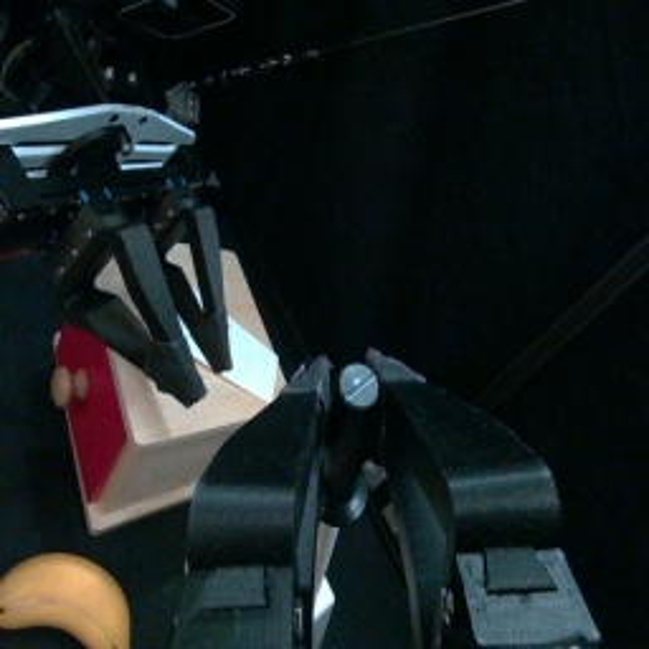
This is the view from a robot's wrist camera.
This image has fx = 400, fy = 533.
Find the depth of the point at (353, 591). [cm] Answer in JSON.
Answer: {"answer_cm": 41.9}
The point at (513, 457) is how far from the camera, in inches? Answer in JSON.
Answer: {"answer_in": 3.0}
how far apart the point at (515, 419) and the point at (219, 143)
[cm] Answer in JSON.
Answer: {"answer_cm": 53.9}
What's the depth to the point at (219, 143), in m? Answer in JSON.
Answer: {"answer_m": 0.658}
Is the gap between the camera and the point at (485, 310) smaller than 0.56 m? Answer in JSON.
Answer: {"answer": true}
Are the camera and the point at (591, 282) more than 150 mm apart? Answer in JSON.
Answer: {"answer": true}
